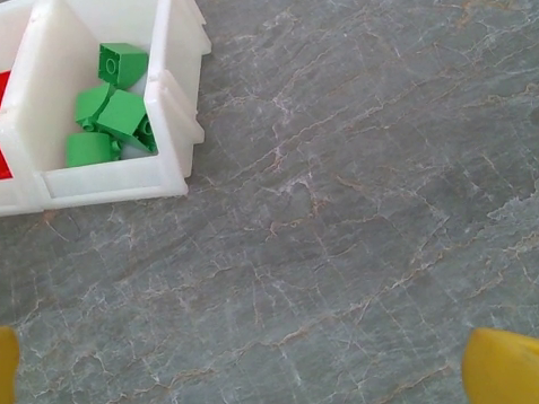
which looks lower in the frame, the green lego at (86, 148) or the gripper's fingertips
the gripper's fingertips

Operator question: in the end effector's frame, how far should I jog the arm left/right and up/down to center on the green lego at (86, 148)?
left: 0.119 metres, down: 0.051 metres

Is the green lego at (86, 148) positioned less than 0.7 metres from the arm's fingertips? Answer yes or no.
yes

